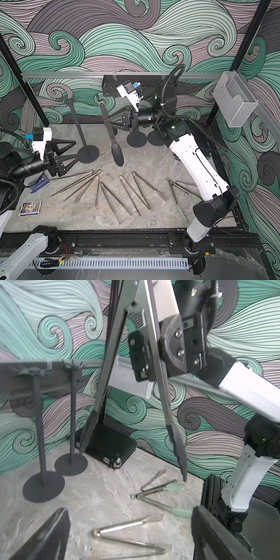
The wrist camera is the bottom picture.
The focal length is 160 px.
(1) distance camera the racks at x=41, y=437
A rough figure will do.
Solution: 19 in
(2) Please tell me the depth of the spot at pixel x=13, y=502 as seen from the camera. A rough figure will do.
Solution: 19 in
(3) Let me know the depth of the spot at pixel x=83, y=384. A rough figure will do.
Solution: 33 in
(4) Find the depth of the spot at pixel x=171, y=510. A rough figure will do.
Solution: 24 in
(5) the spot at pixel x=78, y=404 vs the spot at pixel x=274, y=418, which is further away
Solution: the spot at pixel x=78, y=404
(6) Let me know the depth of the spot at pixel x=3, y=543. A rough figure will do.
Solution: 16 in
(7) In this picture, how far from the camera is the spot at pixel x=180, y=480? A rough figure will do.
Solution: 30 in
